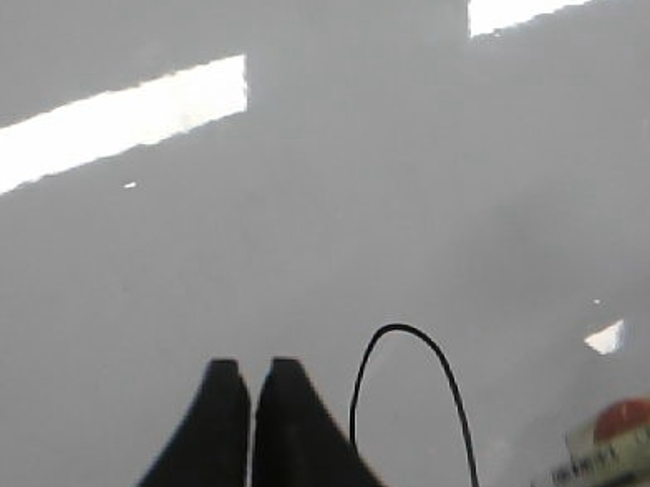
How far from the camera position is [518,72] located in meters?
0.418

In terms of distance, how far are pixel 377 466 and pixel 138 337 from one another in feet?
0.321

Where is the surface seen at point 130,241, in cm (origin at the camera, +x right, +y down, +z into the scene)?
(-7.2, -0.1, 29.7)

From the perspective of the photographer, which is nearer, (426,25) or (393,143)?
(393,143)

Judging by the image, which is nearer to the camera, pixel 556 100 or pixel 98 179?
pixel 98 179

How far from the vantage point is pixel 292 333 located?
0.310m

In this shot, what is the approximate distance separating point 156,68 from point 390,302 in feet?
0.442

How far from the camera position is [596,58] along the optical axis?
0.447 meters

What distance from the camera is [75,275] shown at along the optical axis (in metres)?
0.284

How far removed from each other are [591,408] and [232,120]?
0.188 m

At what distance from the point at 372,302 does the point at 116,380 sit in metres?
0.106

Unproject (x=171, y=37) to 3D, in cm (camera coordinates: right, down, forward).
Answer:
(-6.5, -8.8, 33.8)

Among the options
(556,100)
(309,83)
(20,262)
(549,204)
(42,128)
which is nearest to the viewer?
(20,262)

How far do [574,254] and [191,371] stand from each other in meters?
0.190

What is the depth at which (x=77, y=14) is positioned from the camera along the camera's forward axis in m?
0.323

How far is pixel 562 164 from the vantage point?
0.405 metres

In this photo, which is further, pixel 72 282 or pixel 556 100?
pixel 556 100

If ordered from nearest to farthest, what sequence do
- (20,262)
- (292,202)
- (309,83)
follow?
1. (20,262)
2. (292,202)
3. (309,83)

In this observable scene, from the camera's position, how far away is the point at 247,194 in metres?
0.325

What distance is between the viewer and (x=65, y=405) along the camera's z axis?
267 millimetres

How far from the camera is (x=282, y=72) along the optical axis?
355mm

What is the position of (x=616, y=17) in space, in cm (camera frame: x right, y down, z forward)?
(16.1, -12.7, 46.8)

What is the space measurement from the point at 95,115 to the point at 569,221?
0.221 metres
